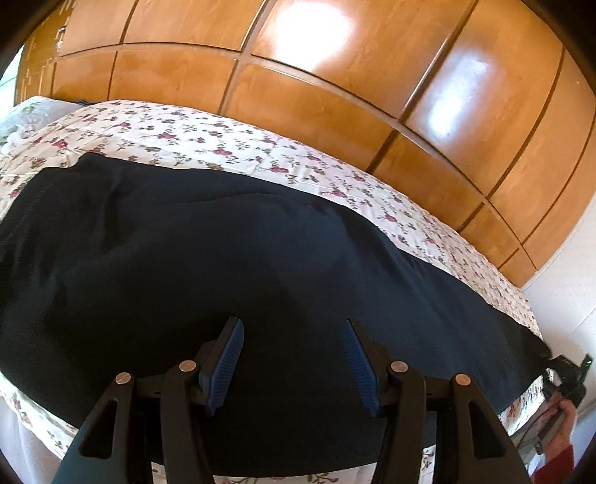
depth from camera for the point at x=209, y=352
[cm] 8.3cm
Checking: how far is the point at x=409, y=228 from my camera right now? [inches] 14.2in
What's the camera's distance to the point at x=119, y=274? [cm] 10.5cm
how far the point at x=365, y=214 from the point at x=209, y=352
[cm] 29.9cm
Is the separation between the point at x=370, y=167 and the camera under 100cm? Yes
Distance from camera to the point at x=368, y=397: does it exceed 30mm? Yes
